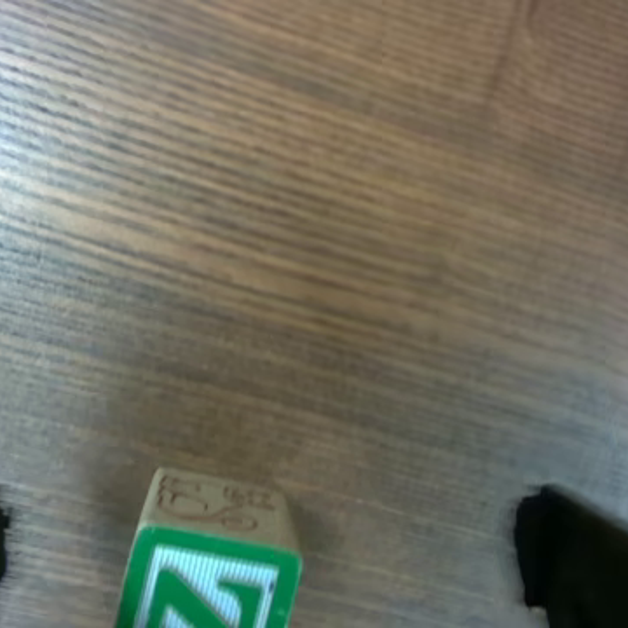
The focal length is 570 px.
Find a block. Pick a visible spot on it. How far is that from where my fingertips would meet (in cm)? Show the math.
Where the fingertips would meet: pixel (267, 516), depth ≈ 9.5 cm
Block: pixel (213, 567), depth ≈ 9.7 cm
Ahead = object depth - fingertip depth = 9.7 - 9.5 = 0.2 cm
Right of the fingertips ≈ -0.9 cm
Down from the fingertips ≈ 1.0 cm
Straight-line distance = √(ahead² + right² + down²) = √(0.2² + (-0.9)² + 1.0²) = 1.4 cm
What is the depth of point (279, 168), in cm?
12.6
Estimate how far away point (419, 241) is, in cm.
12.9
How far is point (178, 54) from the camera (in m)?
0.12
